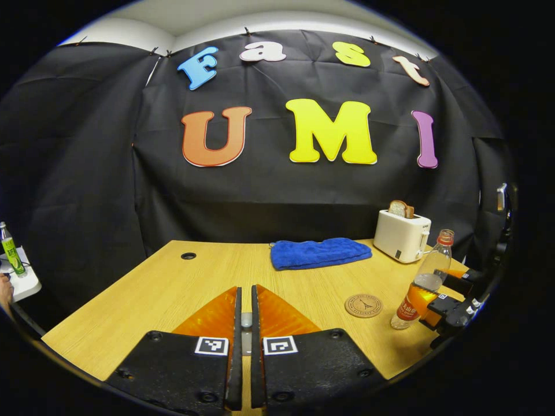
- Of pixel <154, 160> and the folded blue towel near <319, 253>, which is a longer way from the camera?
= pixel <154, 160>
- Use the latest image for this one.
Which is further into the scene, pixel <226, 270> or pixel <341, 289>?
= pixel <226, 270>
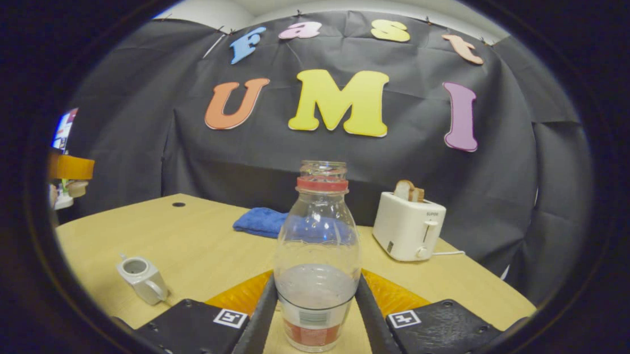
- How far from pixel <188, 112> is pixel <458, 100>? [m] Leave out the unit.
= 1.342
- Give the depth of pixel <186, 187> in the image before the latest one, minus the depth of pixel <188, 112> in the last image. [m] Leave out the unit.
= -0.173
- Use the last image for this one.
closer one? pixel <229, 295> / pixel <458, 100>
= pixel <229, 295>
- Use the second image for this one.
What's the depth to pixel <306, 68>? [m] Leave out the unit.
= 0.679
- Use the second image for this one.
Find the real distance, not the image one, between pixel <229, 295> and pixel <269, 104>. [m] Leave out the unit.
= 0.783
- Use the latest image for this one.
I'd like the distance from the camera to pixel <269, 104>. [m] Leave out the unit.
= 0.714
